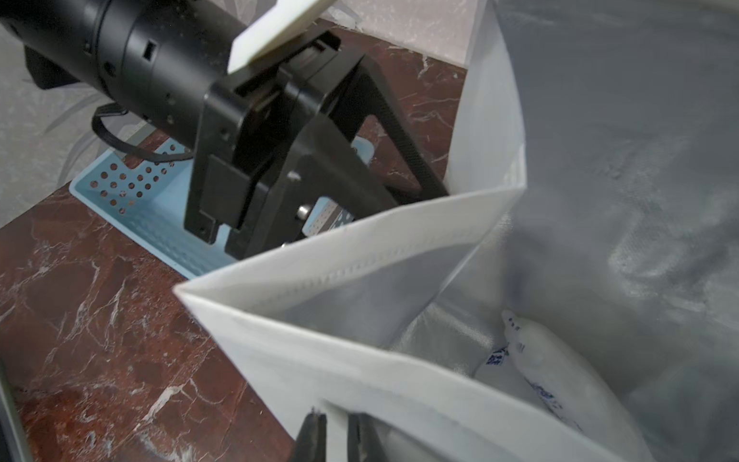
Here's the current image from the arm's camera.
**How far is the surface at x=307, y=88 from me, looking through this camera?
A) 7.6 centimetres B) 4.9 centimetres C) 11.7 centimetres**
C

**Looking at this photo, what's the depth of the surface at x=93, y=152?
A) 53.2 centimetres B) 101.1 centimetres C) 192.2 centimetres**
A

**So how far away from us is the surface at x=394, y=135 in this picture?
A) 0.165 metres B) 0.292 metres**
A

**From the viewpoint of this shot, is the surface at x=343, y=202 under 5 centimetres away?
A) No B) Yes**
A

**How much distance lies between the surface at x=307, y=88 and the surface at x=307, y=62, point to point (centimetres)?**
1.8 centimetres

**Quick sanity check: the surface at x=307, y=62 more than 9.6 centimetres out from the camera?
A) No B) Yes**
B

